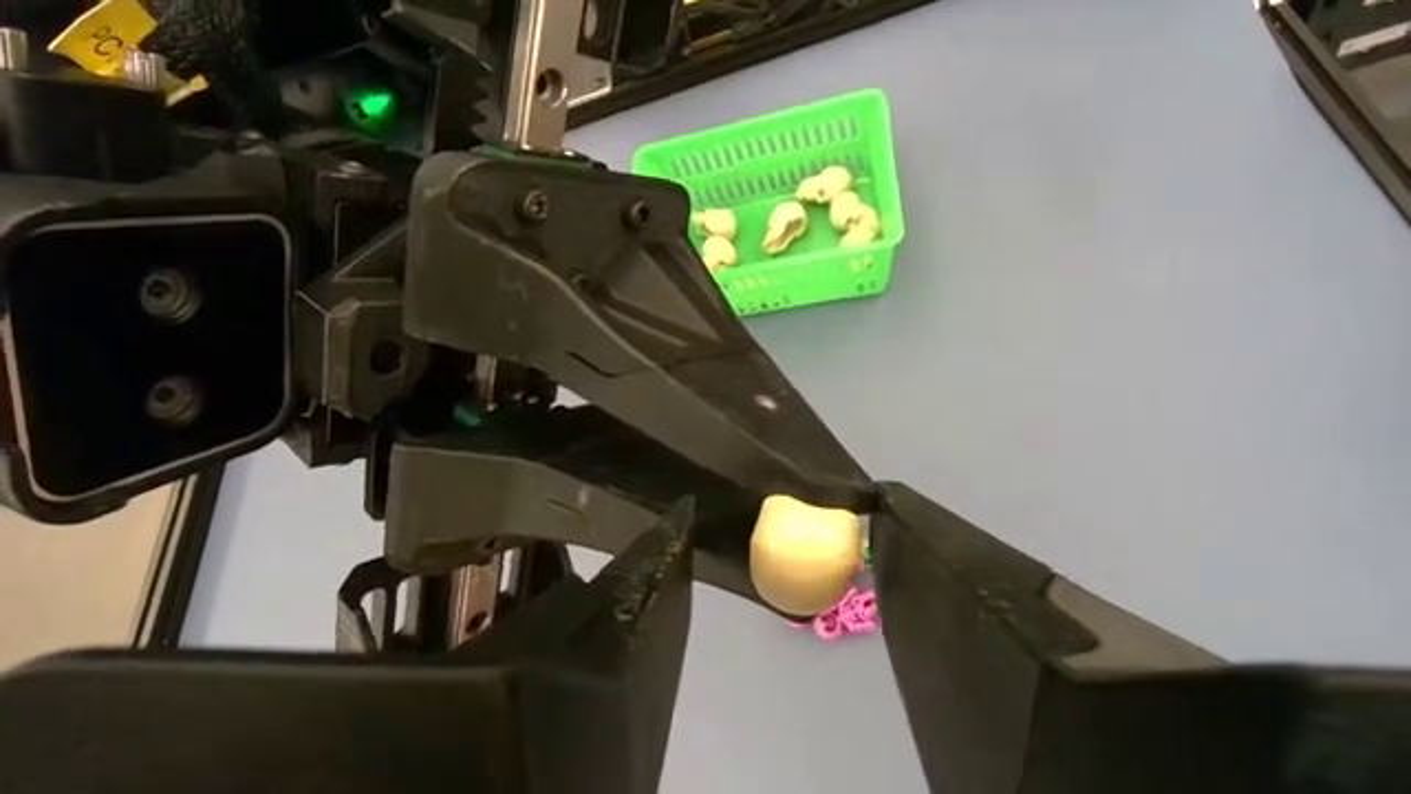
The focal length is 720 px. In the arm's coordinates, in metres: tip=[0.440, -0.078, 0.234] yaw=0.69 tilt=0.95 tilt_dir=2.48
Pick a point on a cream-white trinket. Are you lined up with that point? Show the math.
Cream-white trinket: pixel (799, 559)
Spot straight below the gripper: (778, 528)
Gap right in the picture ≈ 0.004 m
Gap up in the picture ≈ -0.009 m
Picture right, in the arm's axes = (cos(yaw), sin(yaw)) = (cos(0.69), sin(0.69)) = (0.771, 0.637)
Picture up, in the arm's axes = (-sin(yaw), cos(yaw)) = (-0.637, 0.771)
Move = gap right × picture right + gap up × picture up = 0.004 × (0.771, 0.637) + (-0.009) × (-0.637, 0.771) = (0.009, -0.004) m
Goal = tip + move = (0.440, -0.078) + (0.009, -0.004) = (0.449, -0.082) m
Distance to move = √(0.009² + (-0.004)²) = 0.010 m
Lined up (within 0.02 m)? 0.010 < 0.02, so yes
